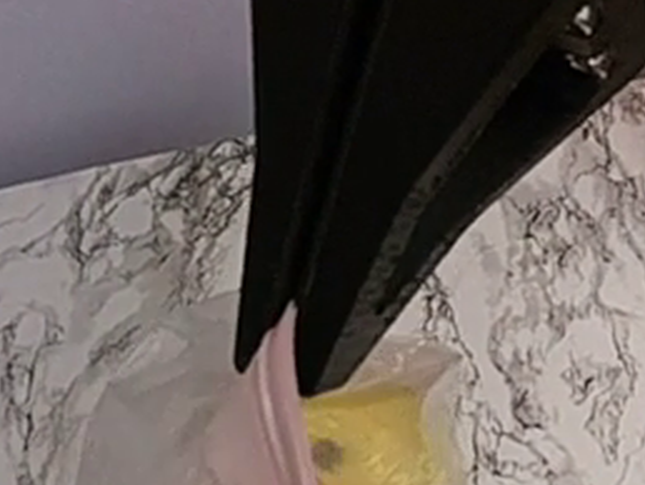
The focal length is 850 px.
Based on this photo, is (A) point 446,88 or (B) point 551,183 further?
(B) point 551,183

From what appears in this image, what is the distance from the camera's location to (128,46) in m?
0.69

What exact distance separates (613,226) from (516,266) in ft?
0.24

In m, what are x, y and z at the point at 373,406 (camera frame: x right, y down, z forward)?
(0.012, 0.037, 0.187)

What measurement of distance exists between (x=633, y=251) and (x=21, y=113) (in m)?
0.54

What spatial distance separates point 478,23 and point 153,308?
20.16 inches

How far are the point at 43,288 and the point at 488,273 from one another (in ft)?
1.09

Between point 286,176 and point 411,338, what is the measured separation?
16.01 inches

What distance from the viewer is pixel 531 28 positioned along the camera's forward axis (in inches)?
3.34

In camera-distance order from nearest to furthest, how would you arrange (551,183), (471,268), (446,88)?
1. (446,88)
2. (471,268)
3. (551,183)

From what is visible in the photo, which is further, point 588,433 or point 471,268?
point 471,268

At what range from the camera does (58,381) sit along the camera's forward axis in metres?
0.55

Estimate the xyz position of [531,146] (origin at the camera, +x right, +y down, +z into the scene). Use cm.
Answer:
(3.3, -1.5, 13.0)

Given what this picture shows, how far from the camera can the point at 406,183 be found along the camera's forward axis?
0.320ft

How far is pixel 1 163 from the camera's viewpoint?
778 millimetres

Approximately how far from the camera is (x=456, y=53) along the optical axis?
0.09 metres

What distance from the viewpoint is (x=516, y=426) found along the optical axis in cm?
44.2

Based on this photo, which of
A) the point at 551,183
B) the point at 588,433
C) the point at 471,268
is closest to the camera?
the point at 588,433

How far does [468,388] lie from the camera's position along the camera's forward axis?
46.8 centimetres

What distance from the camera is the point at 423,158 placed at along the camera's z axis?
0.314ft

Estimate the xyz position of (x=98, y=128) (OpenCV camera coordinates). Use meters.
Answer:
(-0.202, -0.105, 0.748)
